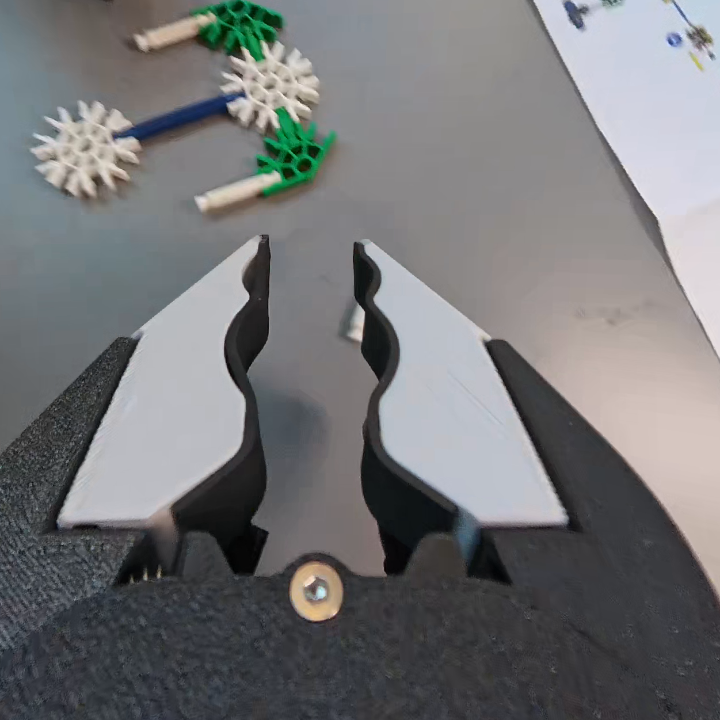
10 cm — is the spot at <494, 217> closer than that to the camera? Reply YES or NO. NO
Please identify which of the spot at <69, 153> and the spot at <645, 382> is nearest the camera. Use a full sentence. Between the spot at <645, 382> and the spot at <69, 153>, the nearer to the camera turns out to be the spot at <69, 153>.
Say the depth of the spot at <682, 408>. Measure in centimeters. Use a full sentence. The camera sees the spot at <682, 408> at a depth of 19.2 cm.
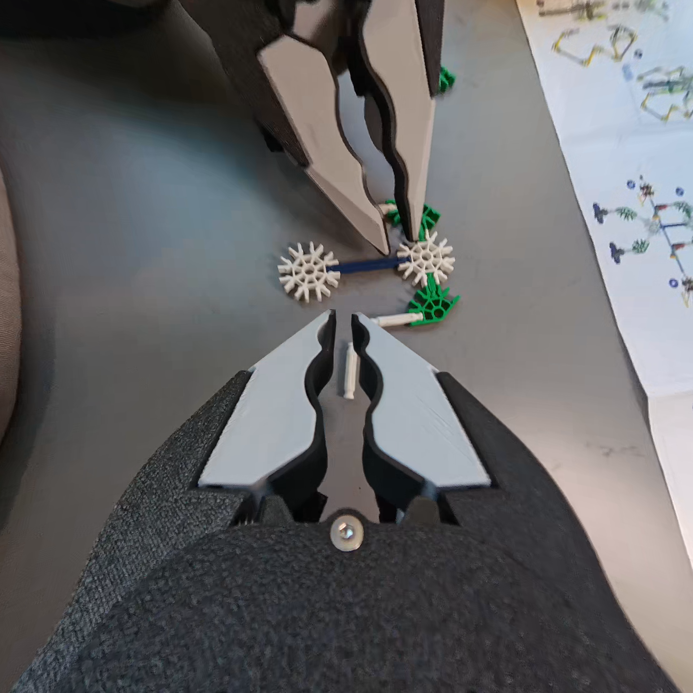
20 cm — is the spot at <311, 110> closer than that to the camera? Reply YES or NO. YES
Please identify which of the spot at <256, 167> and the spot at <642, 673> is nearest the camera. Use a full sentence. Between the spot at <642, 673> and the spot at <256, 167>, the nearer to the camera turns out to be the spot at <642, 673>.
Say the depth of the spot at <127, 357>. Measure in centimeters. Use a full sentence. The camera sees the spot at <127, 357> at a depth of 16.9 cm.
